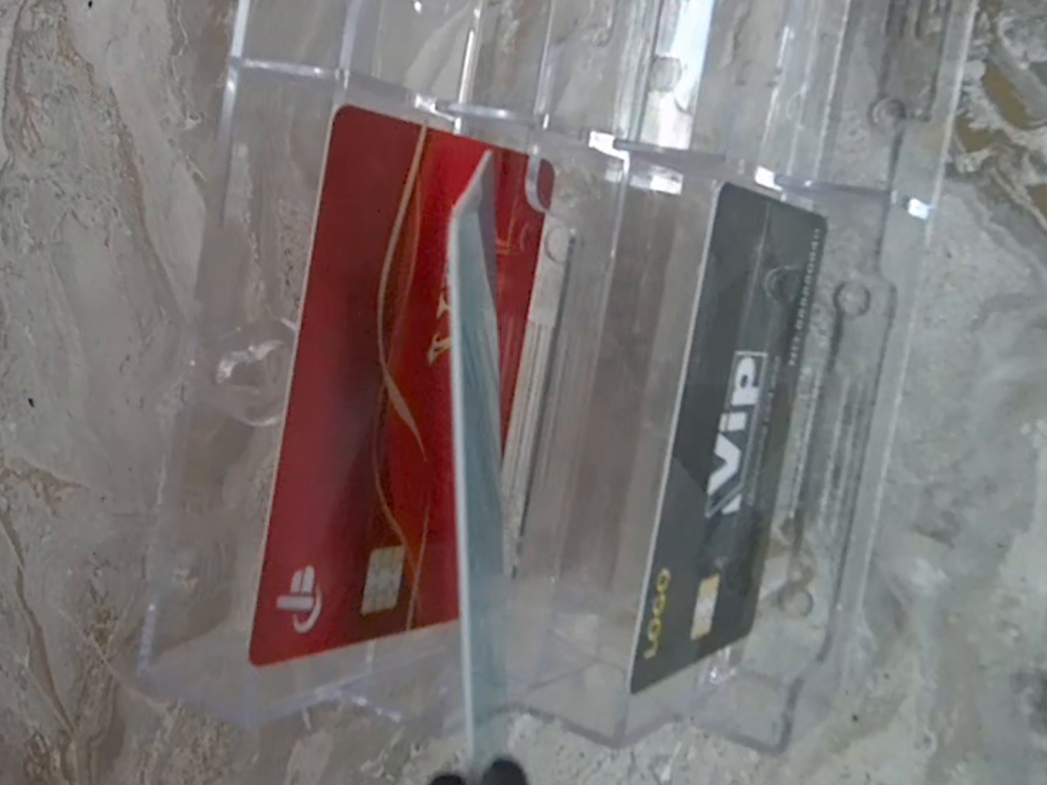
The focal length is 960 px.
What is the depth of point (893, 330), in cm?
19.8
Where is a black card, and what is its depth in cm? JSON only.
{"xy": [763, 253], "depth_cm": 17.6}
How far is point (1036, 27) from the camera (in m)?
0.19
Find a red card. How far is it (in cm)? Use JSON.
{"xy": [363, 473], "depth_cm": 15.7}
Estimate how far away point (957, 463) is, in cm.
19.1
